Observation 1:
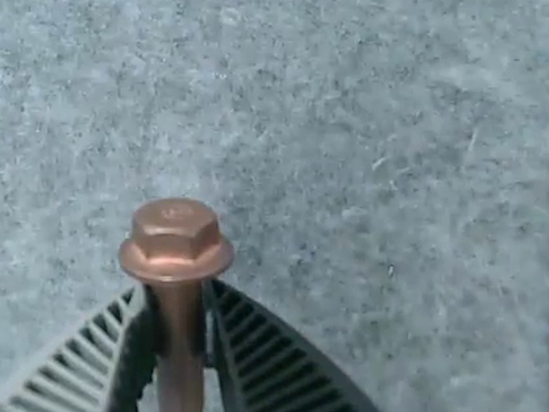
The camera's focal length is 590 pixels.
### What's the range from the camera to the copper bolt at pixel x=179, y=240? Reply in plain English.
Close to 103 millimetres.

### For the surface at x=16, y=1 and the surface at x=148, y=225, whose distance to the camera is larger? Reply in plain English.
The more distant is the surface at x=16, y=1.

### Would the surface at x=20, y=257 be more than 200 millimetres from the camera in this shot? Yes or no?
no

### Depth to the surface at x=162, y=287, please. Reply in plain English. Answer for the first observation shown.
Roughly 108 millimetres.

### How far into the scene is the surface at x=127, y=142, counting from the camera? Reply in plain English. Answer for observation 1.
About 190 millimetres.

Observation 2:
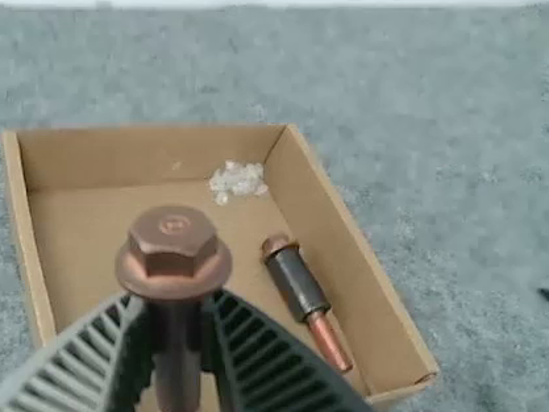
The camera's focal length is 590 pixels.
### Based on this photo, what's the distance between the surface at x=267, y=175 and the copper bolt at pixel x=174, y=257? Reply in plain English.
About 242 millimetres apart.

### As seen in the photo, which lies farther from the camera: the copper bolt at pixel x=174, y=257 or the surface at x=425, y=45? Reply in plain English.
The surface at x=425, y=45 is deeper.

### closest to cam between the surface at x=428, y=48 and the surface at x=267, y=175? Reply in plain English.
That's the surface at x=267, y=175.

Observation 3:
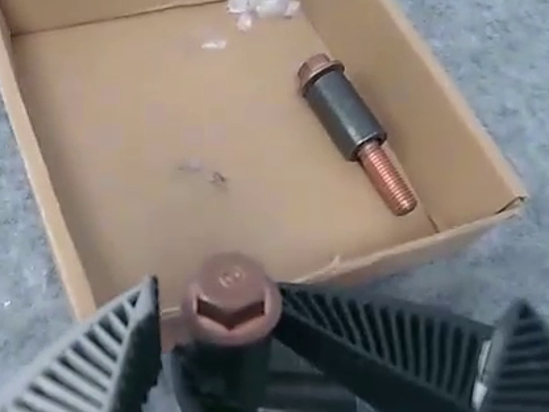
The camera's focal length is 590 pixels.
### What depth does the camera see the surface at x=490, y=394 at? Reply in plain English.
It's about 98 millimetres away.

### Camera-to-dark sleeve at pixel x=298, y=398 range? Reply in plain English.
It's about 187 millimetres away.

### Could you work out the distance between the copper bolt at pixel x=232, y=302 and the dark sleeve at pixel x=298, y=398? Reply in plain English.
It comes to 83 millimetres.

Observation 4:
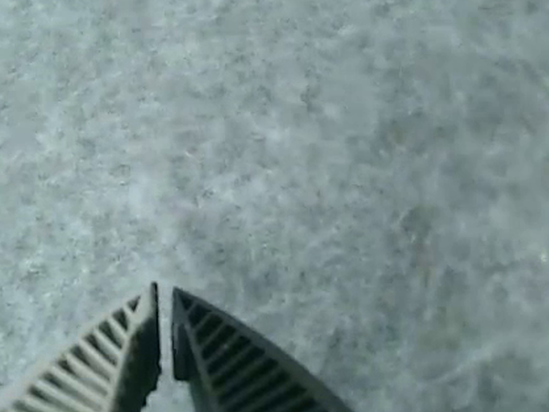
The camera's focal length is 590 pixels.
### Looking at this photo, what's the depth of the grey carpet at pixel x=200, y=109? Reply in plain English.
Roughly 193 millimetres from the viewpoint.

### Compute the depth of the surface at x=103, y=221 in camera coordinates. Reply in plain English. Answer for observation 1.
180 millimetres, roughly.

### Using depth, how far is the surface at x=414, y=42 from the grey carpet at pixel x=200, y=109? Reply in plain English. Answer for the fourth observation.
Best guess: 73 millimetres.

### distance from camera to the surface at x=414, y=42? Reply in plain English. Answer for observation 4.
About 201 millimetres.

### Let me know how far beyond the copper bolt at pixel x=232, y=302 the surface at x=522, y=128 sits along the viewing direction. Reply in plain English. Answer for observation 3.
Roughly 161 millimetres farther from the camera.

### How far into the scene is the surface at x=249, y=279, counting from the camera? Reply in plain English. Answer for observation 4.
Approximately 174 millimetres.

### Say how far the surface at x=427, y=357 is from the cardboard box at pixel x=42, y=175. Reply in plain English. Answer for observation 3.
115 millimetres

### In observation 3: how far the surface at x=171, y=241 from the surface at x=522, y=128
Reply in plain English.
I get 168 millimetres.

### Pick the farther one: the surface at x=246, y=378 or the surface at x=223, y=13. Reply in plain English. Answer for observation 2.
The surface at x=223, y=13 is further.

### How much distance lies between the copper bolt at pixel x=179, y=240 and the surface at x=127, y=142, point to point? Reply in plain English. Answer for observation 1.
Roughly 96 millimetres.

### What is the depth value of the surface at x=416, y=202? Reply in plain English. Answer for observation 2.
The depth is 383 millimetres.

